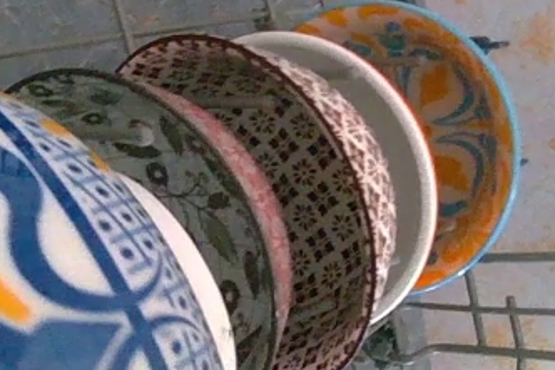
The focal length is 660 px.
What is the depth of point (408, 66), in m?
0.257
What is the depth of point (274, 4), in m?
0.373
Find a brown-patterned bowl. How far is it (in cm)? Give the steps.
Location: (321, 159)
Opposite edges: (218, 38), (357, 348)
Size in the image = sqrt((357 - 218)^2 + (348 - 38)^2) = 340 px
Physical size ≈ 9.4 cm
Distance = focal length * physical size / size in the image = 660 * 9.4 / 340 = 18.2 cm
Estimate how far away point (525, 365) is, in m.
0.476
